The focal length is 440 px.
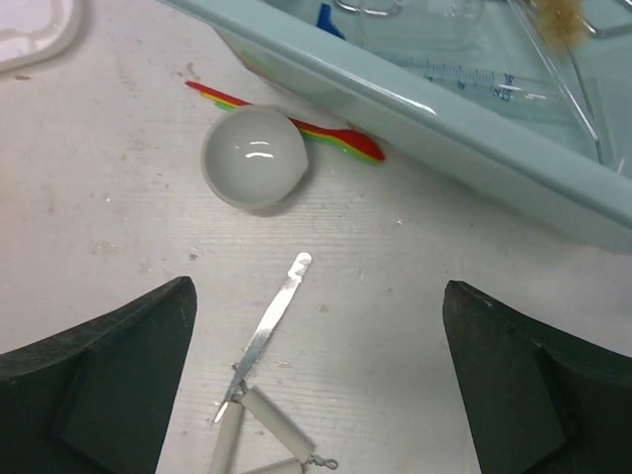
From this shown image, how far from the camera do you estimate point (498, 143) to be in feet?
0.447

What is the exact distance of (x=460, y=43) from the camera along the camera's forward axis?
0.284m

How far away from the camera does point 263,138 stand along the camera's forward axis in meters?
0.276

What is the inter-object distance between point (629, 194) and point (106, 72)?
1.057 feet

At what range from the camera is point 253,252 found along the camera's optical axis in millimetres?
289

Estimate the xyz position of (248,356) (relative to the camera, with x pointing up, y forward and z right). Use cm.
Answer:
(-7.7, 28.2, -4.3)

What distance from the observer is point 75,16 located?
1.016 ft

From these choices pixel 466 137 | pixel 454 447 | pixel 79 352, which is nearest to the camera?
pixel 79 352

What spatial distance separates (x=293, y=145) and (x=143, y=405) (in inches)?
7.60

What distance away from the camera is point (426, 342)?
0.272 metres

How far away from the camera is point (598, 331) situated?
26.1 cm

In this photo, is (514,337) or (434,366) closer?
(514,337)

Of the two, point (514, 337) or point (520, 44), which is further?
point (520, 44)

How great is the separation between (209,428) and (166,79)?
23.7 cm

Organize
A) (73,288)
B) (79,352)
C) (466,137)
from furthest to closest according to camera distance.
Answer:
(73,288), (466,137), (79,352)

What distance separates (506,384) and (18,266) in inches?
12.89

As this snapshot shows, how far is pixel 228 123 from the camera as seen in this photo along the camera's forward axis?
27.5 centimetres

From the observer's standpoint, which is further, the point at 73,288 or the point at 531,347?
the point at 73,288

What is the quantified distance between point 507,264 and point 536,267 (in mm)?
18

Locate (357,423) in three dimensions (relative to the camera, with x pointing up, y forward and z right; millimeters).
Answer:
(-117, 273, 26)

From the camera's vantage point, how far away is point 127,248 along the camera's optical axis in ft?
0.983

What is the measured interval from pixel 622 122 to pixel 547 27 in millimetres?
76

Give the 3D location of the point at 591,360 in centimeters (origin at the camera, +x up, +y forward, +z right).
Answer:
(-2.3, 7.8, 5.0)
